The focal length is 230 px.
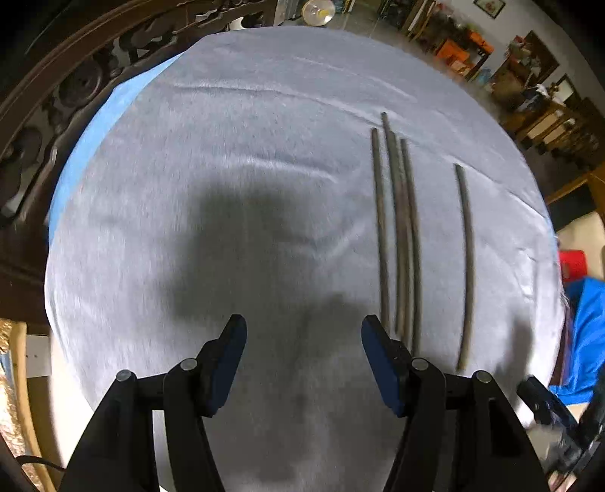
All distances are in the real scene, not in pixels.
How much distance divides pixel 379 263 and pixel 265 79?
227 millimetres

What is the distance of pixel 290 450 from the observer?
0.12 metres

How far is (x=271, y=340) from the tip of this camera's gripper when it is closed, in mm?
24

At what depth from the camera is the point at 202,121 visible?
0.544ft

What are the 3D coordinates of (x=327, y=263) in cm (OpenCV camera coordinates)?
(1.7, 0.2, 15.4)

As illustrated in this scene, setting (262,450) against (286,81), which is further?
(286,81)

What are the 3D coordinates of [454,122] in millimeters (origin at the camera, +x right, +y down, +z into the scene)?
(242, -219, 258)

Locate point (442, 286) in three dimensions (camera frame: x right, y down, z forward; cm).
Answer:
(12.0, 2.2, 17.0)

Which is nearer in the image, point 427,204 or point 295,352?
point 295,352

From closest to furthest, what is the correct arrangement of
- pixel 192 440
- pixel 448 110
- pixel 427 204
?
pixel 192 440 → pixel 427 204 → pixel 448 110

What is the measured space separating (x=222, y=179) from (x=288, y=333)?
0.383 feet

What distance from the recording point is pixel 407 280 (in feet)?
0.54

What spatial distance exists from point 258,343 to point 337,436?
88 mm

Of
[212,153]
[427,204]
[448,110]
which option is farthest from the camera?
[448,110]

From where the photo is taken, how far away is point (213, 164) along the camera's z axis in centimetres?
15.7

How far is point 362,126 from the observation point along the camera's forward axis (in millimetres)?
200

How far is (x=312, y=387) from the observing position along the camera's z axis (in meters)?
0.13

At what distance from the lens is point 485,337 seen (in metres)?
0.17

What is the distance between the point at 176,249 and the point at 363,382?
0.15 meters

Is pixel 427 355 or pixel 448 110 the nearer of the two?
pixel 427 355

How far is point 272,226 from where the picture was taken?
0.15 meters

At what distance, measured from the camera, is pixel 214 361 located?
76 mm

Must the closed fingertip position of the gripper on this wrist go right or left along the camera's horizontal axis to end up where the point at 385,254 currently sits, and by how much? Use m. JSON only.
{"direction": "right", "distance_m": 0.063}

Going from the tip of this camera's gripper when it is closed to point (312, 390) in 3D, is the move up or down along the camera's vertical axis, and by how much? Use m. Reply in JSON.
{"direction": "down", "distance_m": 0.048}

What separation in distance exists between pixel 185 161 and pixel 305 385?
18.3cm

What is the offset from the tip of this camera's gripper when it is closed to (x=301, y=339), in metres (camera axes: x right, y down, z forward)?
(0.000, 0.014, 0.008)
